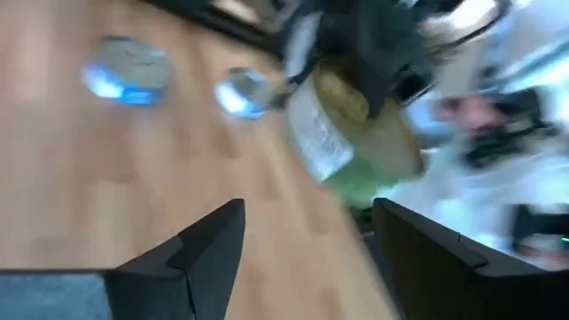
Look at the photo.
Query: Is point x=20, y=197 nearer to the camera than point x=105, y=35, or the other way round?
A. point x=105, y=35
B. point x=20, y=197
Result: B. point x=20, y=197
Query: Is point x=184, y=92 nearer to the camera than point x=500, y=260, or the other way round?
A. point x=500, y=260
B. point x=184, y=92
Result: A. point x=500, y=260
Query: Is point x=340, y=307 nearer to the camera than point x=18, y=203, or the other way round?
A. point x=340, y=307
B. point x=18, y=203
Result: B. point x=18, y=203
